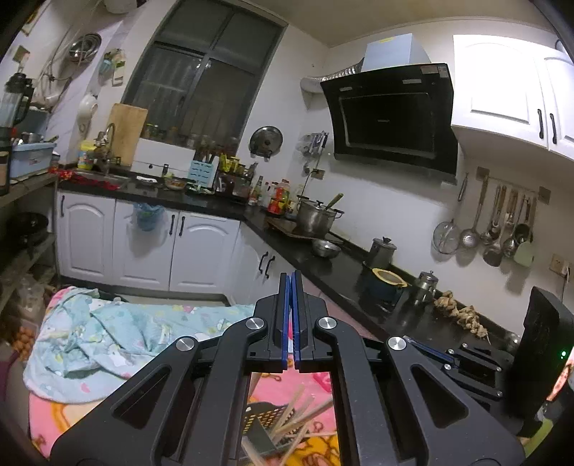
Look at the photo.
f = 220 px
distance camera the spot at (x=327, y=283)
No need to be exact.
That's 75cm.
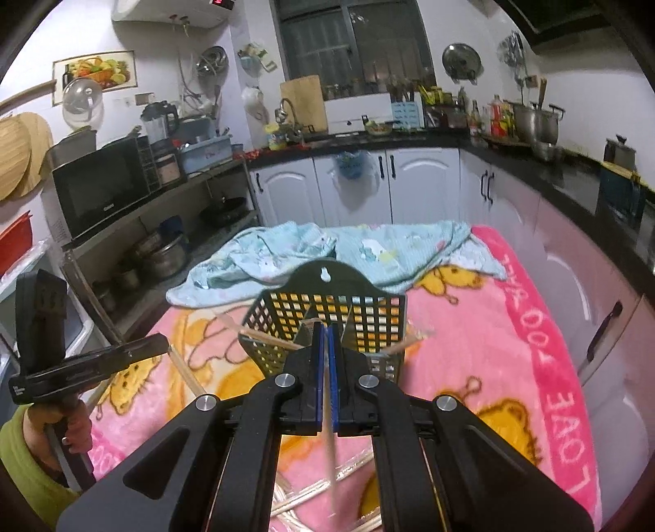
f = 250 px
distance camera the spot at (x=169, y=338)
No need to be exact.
That's 44cm.
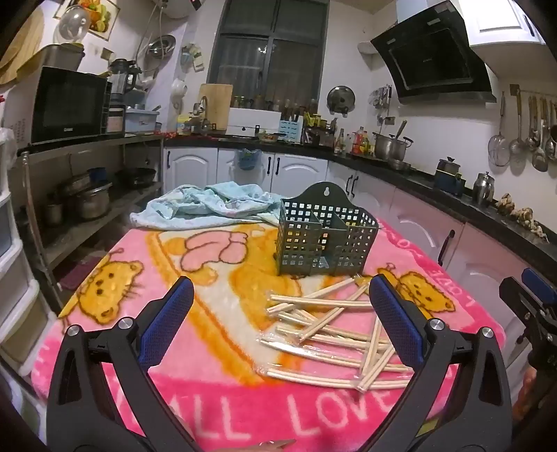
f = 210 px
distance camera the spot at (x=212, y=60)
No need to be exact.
That's 163cm.
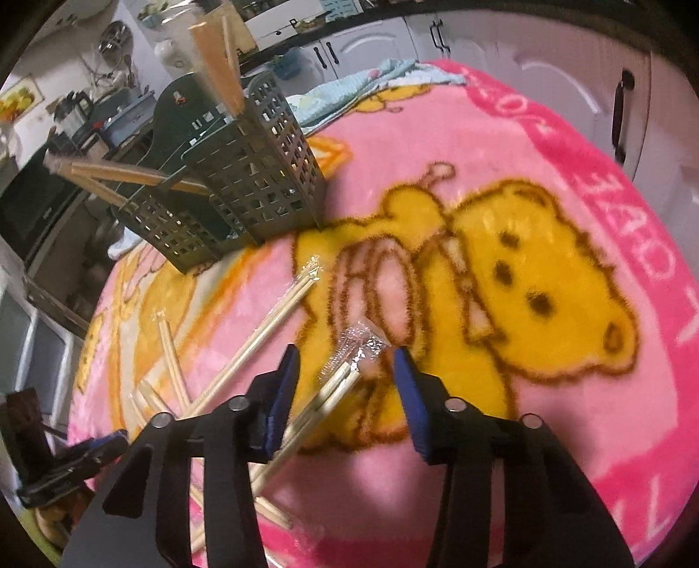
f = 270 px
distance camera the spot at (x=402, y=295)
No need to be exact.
That's 15cm.
